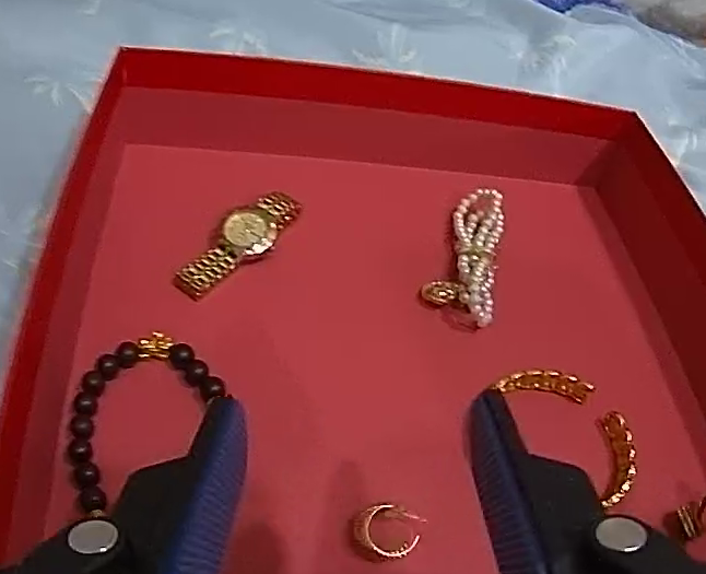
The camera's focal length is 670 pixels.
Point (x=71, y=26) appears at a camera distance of 31.7 centimetres.
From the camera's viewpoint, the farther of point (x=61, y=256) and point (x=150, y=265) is point (x=150, y=265).
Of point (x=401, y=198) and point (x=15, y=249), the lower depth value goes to point (x=15, y=249).
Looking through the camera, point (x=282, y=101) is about 27.7 centimetres away.
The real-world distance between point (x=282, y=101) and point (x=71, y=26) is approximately 14.0 centimetres.
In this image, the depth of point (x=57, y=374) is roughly 18.4 centimetres.
